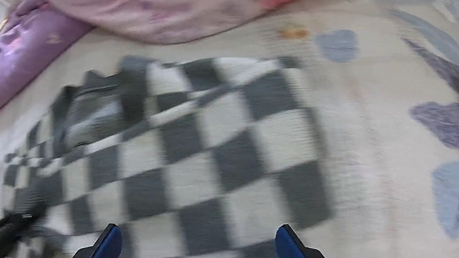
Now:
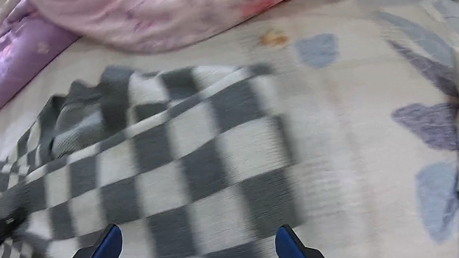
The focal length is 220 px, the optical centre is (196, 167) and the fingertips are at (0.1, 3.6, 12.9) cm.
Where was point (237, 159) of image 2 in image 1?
[271, 149]
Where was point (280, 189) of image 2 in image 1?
[314, 181]
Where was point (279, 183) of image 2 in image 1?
[313, 174]
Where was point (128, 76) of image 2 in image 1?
[145, 66]
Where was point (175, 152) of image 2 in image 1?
[205, 141]
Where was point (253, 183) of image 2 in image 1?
[288, 174]
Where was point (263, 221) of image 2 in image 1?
[297, 214]
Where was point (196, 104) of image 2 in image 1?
[226, 93]
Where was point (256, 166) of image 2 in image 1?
[290, 157]
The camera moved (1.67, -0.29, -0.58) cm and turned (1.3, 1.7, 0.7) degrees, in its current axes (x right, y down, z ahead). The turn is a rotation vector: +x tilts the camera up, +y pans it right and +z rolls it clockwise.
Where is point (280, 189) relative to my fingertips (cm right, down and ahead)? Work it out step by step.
Match in image 1: (314, 181)
Lens distortion: too large to triangulate
Depth ≈ 16.5 cm
Right of the camera ≈ 6.6 cm
Down from the camera ≈ 1.7 cm
Offset = (right, down, depth) - fingertips = (6.6, 1.7, 16.5) - (0.1, 3.6, 12.9) = (6.5, -1.9, 3.6) cm
Between the fingers? no
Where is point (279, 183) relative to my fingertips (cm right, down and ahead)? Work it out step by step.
Match in image 1: (313, 174)
Lens distortion: too large to triangulate
Depth ≈ 16.6 cm
Right of the camera ≈ 6.6 cm
Down from the camera ≈ 1.2 cm
Offset = (right, down, depth) - fingertips = (6.6, 1.2, 16.6) - (0.1, 3.6, 12.9) = (6.5, -2.4, 3.7) cm
Between the fingers? no
